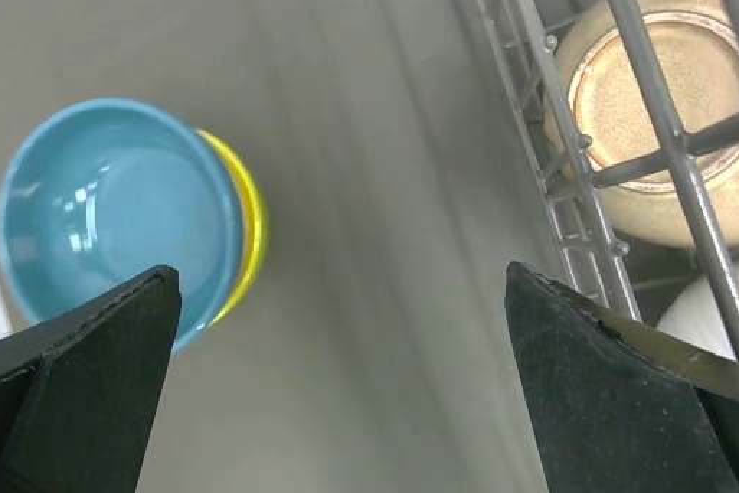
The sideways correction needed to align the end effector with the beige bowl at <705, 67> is 12.1 centimeters right.
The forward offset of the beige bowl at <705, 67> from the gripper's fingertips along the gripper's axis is 7.3 centimeters.
